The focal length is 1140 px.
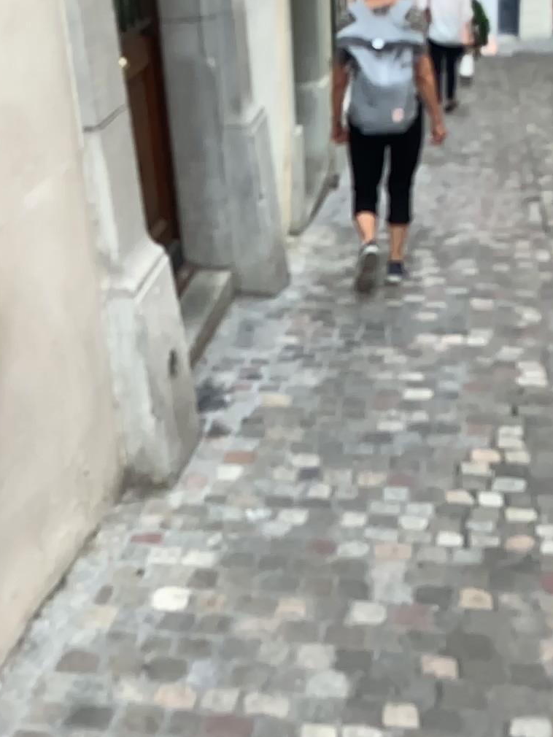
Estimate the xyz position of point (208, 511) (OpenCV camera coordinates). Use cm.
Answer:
(-20, 41, 330)

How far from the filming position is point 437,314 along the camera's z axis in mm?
4975

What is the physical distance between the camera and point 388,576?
293 cm

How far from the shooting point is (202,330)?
485 cm

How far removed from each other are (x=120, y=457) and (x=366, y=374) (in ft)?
4.01

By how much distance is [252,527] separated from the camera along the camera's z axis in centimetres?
319

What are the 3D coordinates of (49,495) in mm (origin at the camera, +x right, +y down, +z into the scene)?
(-587, 327, 2922)

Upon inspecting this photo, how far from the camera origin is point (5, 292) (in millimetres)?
2585

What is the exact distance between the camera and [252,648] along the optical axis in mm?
2632

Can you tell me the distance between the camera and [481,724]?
2360 millimetres

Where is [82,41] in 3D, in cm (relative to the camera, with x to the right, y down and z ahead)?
(-53, -88, 308)

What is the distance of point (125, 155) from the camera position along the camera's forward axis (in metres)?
3.39

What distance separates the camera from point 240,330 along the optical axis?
15.9 ft
